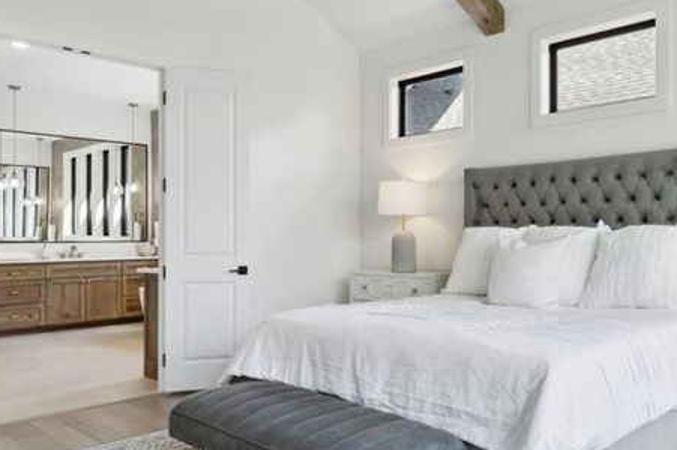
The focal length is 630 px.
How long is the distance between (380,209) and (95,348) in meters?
3.67

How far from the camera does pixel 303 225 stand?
5.77 meters

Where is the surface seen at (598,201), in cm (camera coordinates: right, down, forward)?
(178, -16, 415)

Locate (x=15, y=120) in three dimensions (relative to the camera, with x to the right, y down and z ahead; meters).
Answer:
(-3.99, -1.30, 8.62)

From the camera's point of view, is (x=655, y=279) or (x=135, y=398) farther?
(x=135, y=398)

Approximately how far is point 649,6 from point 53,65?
614cm

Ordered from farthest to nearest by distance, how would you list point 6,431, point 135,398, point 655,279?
point 135,398
point 6,431
point 655,279

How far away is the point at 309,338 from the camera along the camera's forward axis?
3.01 m

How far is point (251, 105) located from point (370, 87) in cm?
130

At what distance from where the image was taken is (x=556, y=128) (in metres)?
4.57

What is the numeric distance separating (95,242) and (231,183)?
191 inches

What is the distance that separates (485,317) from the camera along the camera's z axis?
3124mm

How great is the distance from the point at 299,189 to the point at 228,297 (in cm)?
122

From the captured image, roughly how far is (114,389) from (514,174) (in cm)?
350

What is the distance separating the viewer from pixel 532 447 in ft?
6.49

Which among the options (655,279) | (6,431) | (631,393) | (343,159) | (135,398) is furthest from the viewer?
(343,159)

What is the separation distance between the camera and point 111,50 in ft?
15.6

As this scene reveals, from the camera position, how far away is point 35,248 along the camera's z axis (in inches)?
347

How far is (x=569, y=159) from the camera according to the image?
4436mm

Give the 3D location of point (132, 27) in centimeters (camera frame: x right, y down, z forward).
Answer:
(-145, -142, 485)

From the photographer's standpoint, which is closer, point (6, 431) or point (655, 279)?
point (655, 279)

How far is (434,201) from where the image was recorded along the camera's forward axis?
18.0ft
